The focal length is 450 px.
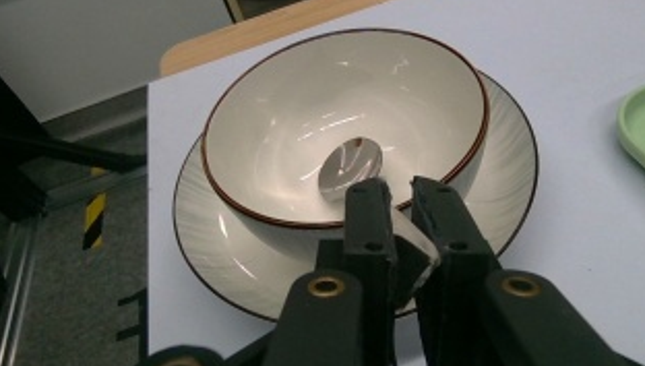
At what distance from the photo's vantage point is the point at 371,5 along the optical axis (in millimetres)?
407

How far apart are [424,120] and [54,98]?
140.0 cm

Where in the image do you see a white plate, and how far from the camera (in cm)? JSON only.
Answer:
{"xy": [213, 253], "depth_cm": 21.0}

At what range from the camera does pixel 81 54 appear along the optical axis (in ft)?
4.157

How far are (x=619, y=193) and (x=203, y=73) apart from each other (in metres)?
0.291

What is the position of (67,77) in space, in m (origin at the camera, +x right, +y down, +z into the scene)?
(-0.710, -0.294, 1.299)

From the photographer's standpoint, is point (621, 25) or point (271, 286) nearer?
point (271, 286)

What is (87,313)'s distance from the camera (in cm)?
98.4

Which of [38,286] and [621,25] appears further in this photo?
[38,286]

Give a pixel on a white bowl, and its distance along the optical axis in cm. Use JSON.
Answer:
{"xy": [275, 139], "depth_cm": 21.4}

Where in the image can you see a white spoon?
[352,164]

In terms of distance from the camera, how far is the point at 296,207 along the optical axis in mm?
201

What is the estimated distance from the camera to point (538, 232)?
20.2 cm

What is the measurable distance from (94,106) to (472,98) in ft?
4.580

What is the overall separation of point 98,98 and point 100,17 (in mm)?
244

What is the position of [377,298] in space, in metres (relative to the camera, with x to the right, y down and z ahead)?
(0.010, 0.020, 0.077)

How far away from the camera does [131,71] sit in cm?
132.9

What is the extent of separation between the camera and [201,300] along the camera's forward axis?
22.2cm

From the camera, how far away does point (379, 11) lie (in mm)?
361

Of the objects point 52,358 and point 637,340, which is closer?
point 637,340
